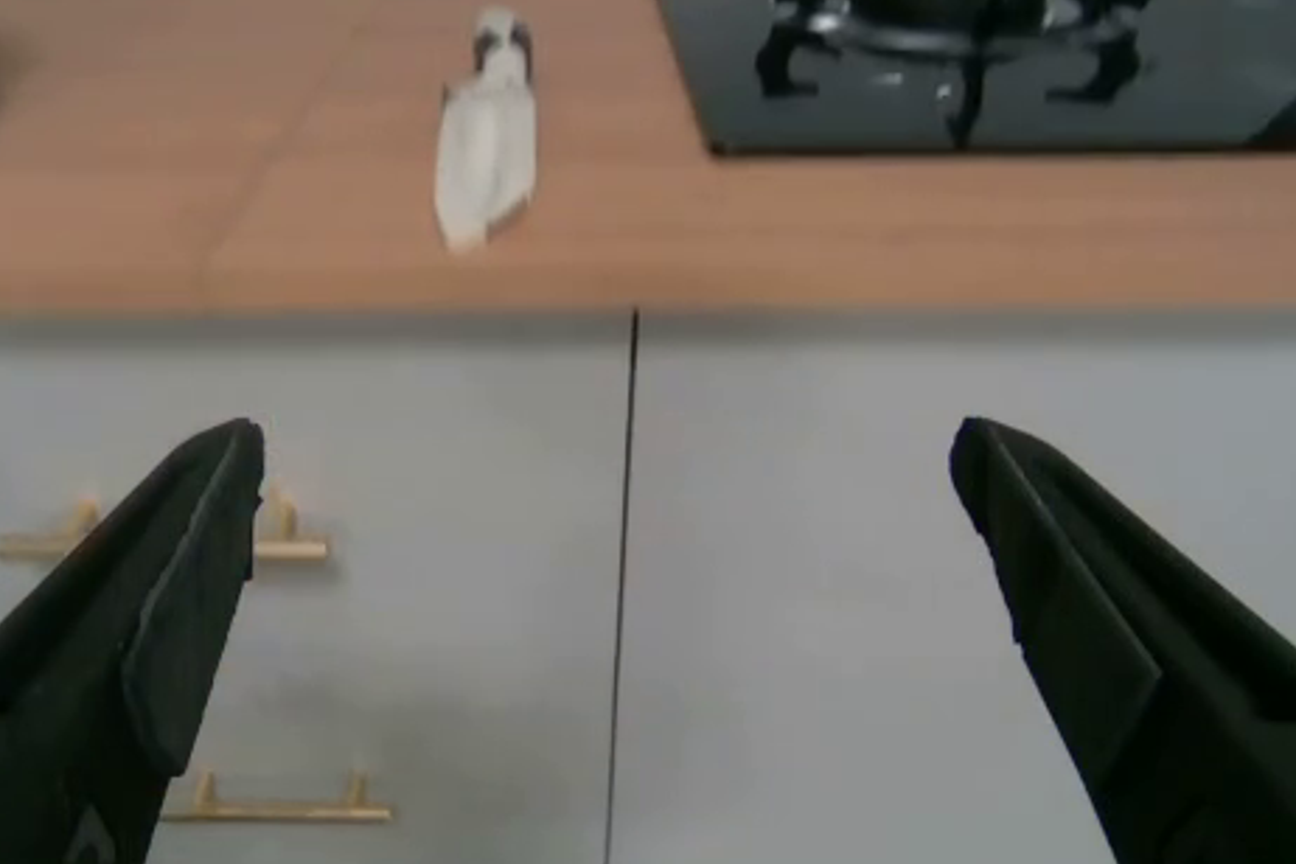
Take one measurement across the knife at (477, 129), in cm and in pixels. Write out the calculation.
Physical size ≈ 3.8 cm
Edge pixels: (439, 129), (537, 129)
Size in the image = 537 − 439 = 98 px
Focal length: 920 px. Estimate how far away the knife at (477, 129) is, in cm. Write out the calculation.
Distance = focal length × physical size ÷ size in the image = 920 × 3.8 ÷ 98 = 35.7 cm
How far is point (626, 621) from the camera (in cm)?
49.5
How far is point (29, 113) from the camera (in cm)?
41.4
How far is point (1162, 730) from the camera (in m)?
0.083
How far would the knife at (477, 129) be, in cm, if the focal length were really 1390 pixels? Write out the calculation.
Distance = focal length × physical size ÷ size in the image = 1390 × 3.8 ÷ 98 = 53.9 cm
